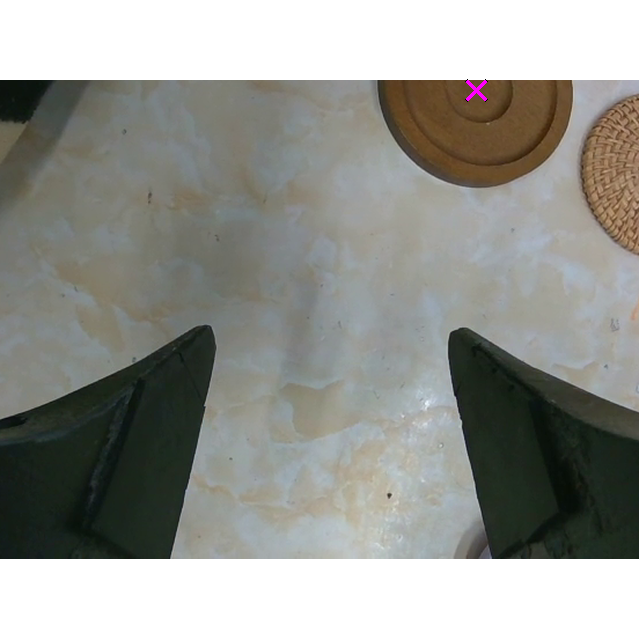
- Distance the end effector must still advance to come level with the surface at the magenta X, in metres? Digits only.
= 0.159
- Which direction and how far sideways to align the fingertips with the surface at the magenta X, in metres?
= 0.079 to the right
